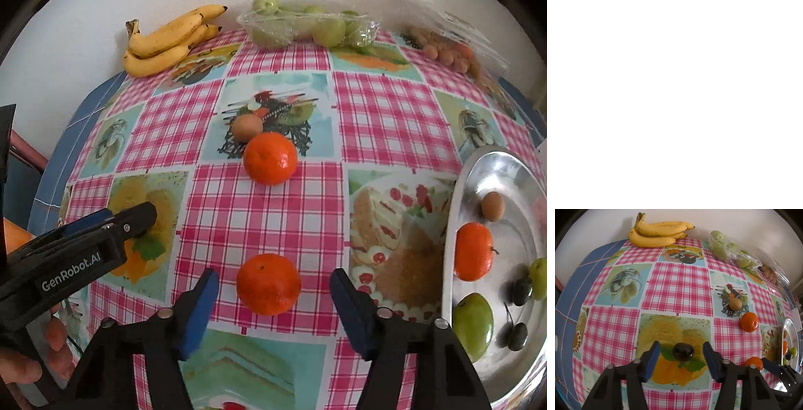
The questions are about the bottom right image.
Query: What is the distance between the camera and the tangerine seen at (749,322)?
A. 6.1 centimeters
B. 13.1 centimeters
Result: B. 13.1 centimeters
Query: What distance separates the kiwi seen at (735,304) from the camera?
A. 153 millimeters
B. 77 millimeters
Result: A. 153 millimeters
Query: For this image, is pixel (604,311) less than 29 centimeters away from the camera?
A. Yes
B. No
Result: A. Yes
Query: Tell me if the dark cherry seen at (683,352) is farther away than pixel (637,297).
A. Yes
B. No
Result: B. No
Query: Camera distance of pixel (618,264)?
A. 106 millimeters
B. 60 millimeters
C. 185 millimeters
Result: C. 185 millimeters
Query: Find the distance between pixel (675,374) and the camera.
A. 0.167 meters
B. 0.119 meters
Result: B. 0.119 meters
